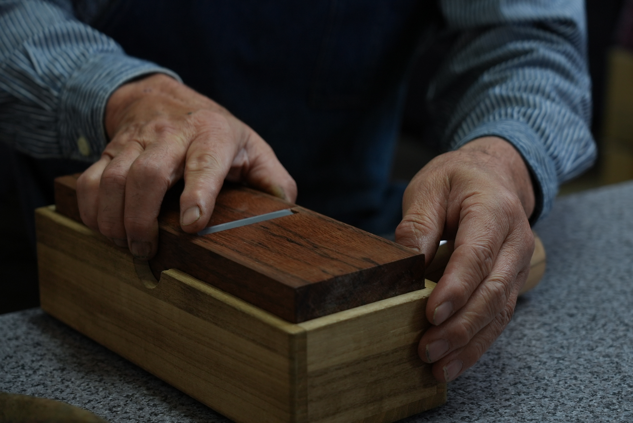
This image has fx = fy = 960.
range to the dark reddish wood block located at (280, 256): 604 mm.
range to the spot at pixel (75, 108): 847 mm.
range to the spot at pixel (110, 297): 699 mm.
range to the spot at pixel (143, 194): 667 mm.
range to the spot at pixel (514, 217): 688 mm.
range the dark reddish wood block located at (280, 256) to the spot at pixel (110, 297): 162 mm.
